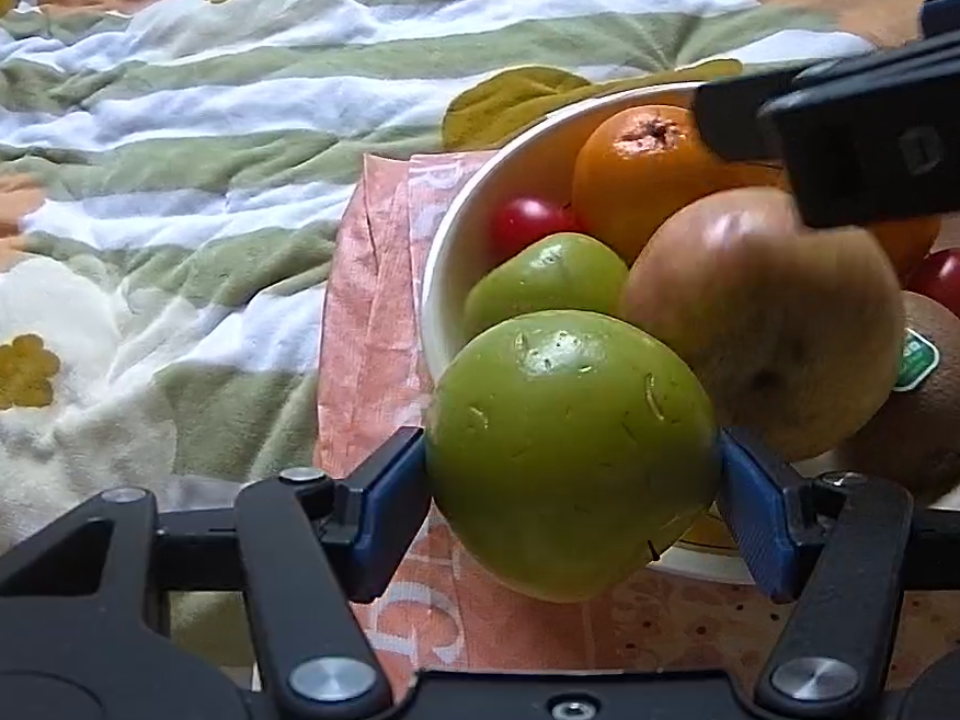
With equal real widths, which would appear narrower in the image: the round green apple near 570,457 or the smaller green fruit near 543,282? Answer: The smaller green fruit
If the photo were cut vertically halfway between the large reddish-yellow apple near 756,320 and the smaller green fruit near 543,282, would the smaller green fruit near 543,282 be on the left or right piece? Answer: Left
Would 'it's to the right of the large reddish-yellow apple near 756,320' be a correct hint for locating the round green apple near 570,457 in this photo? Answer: No
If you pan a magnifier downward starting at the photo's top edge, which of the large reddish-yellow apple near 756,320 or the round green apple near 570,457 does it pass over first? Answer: The large reddish-yellow apple
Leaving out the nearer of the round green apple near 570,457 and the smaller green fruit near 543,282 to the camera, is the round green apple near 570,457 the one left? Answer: No
